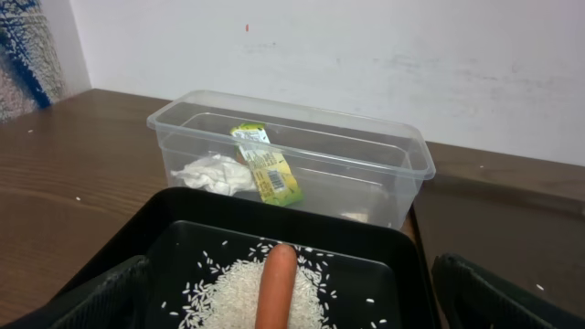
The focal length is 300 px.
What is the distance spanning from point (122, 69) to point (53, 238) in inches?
17.90

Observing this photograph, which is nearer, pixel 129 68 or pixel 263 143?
pixel 263 143

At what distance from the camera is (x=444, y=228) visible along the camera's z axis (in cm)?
37.5

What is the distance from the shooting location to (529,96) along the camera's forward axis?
1.749 feet

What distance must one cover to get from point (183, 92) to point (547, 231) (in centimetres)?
67.6

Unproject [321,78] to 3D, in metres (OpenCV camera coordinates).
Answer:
(0.052, -0.169, 0.576)

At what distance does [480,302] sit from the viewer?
73mm

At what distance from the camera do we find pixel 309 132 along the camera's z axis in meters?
0.432

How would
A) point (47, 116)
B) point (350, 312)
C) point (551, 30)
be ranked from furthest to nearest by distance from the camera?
1. point (47, 116)
2. point (551, 30)
3. point (350, 312)

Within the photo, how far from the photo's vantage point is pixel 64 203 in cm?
34.6

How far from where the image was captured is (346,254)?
319mm

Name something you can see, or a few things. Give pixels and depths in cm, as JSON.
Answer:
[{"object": "rice", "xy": [232, 292], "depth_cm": 26.4}, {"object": "stick", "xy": [277, 288], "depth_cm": 24.2}]

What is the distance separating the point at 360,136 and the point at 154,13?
467mm

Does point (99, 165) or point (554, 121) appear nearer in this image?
point (99, 165)

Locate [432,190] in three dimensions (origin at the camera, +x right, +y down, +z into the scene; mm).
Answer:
(209, 38, 447)

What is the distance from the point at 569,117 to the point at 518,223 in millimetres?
297

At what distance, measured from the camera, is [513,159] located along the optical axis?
0.575 metres

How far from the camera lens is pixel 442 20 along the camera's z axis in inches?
19.48
